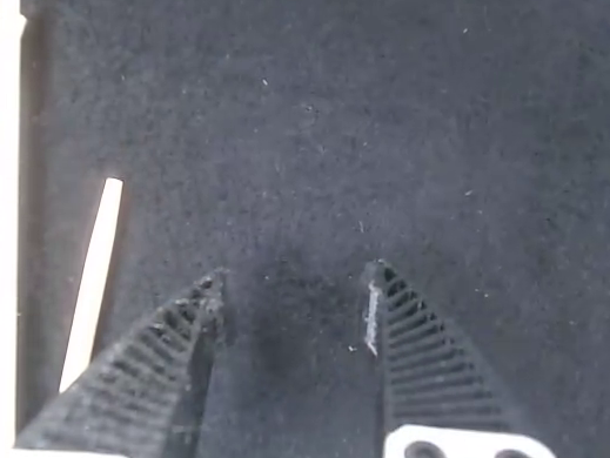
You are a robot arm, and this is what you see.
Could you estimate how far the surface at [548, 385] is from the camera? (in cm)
Its depth is about 14.9 cm.

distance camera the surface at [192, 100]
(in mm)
Looks like 140 mm.

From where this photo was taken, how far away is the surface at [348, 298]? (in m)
Approximately 0.143 m.

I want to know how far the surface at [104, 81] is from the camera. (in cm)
Approximately 13.8 cm.

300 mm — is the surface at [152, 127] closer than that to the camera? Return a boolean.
true

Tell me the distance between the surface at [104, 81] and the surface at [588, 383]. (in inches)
Around 6.1 in, point to point.

